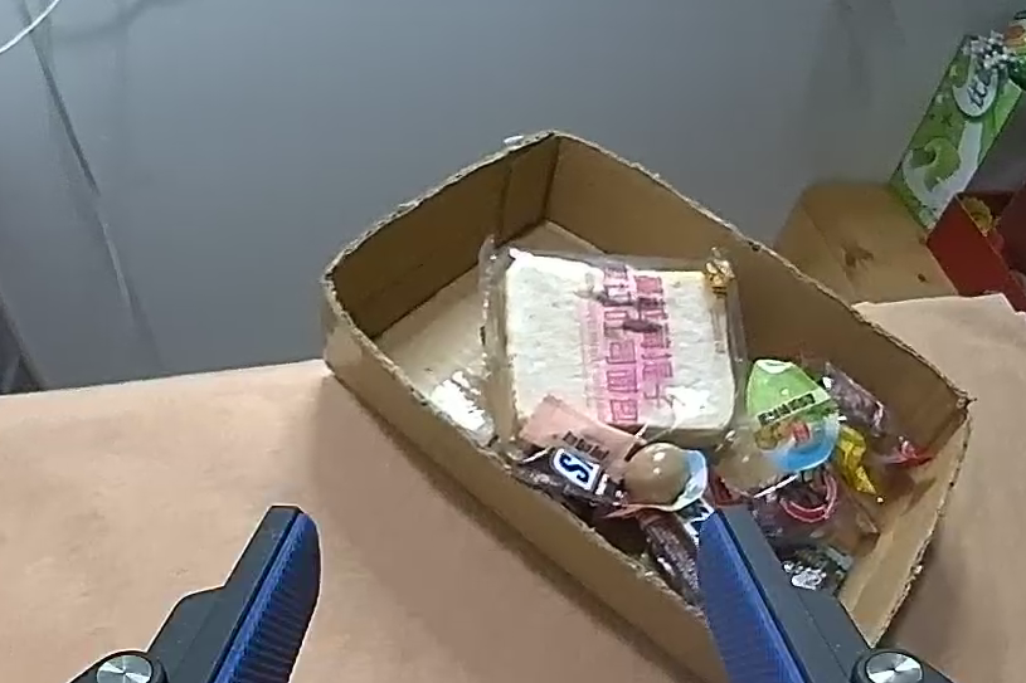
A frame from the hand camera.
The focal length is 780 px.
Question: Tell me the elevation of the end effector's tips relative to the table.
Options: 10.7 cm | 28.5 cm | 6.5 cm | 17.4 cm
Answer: 17.4 cm

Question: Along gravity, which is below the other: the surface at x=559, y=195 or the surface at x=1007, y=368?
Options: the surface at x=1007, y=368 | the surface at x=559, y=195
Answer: the surface at x=1007, y=368

